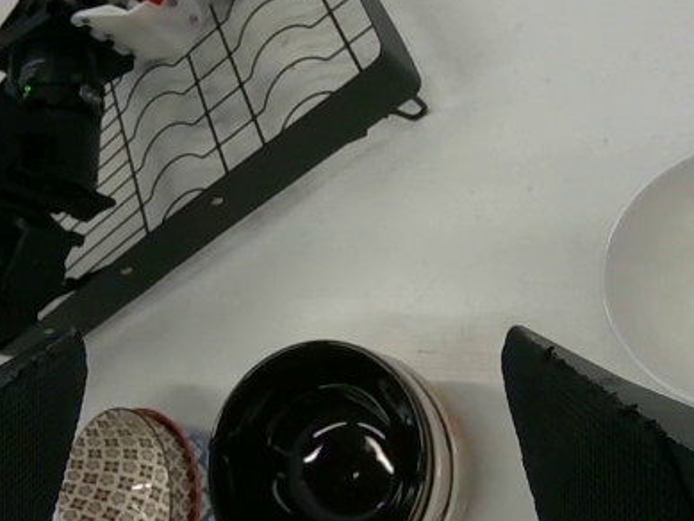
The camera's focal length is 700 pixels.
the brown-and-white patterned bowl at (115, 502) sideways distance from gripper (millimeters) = 122 left
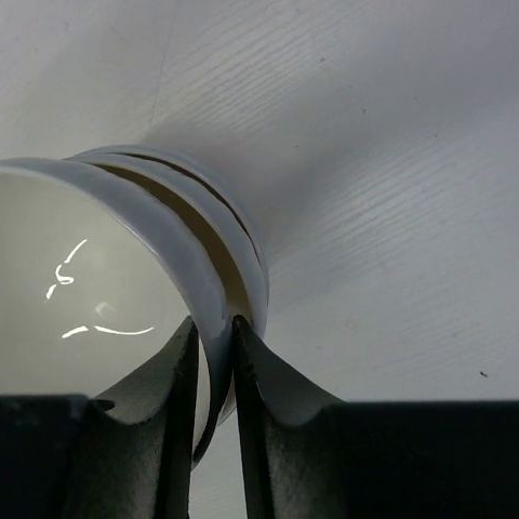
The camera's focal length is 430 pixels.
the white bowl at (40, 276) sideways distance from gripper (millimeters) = 77 left
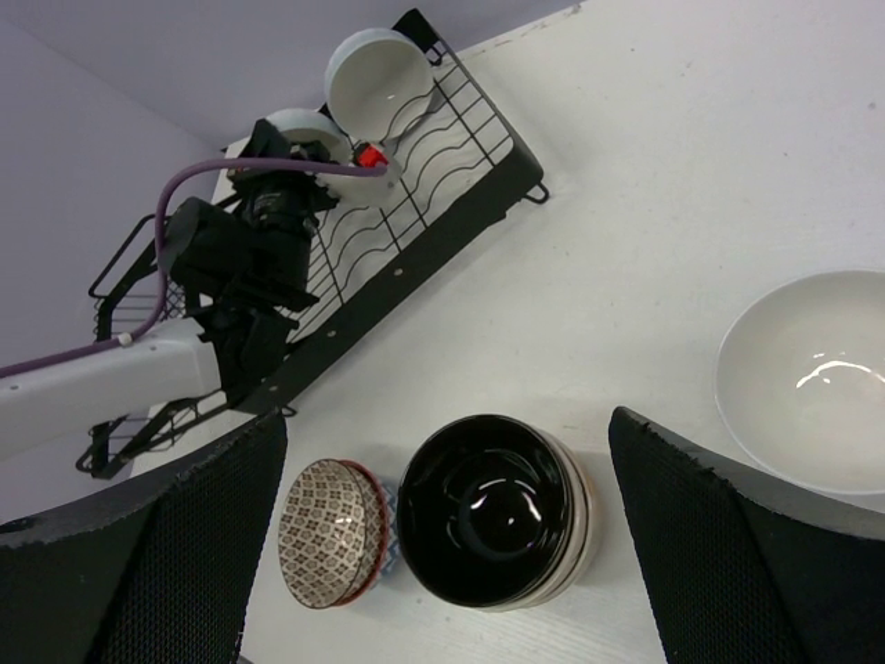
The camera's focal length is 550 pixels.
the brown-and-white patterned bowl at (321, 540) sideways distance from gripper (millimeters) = 117 left
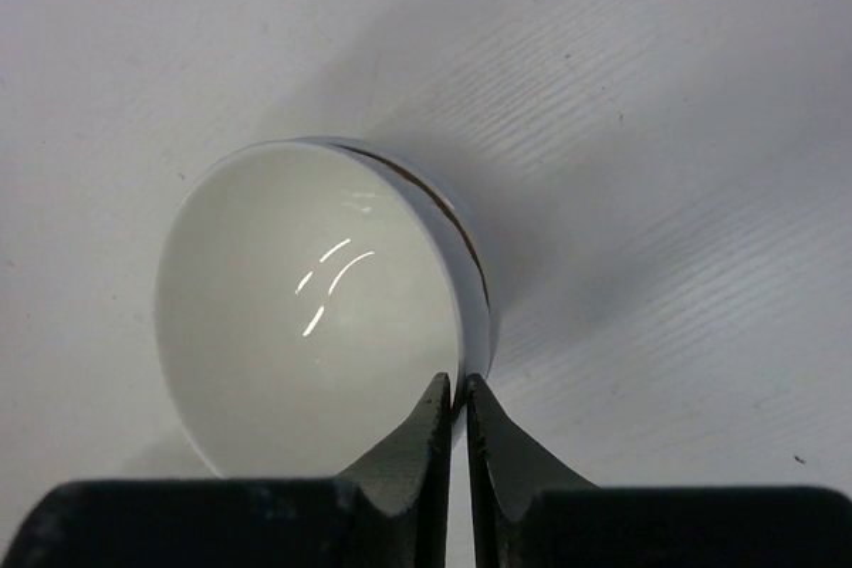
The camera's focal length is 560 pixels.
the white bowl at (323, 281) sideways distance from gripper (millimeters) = 56 left
